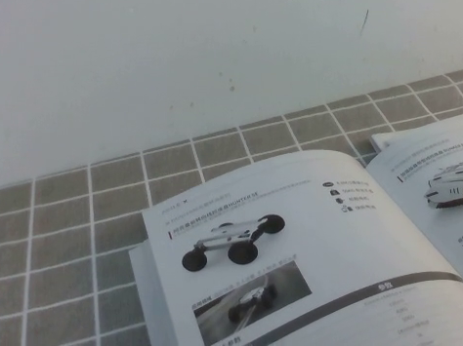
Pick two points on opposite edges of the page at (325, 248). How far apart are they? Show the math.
Actual size ≈ 20.8 cm
Endpoints: (152, 250), (433, 247)
Size in the image = √((433 - 152)² + (250 - 247)²) = 281 px
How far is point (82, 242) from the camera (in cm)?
49.4
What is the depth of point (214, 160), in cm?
58.5
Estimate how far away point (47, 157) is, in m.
0.564
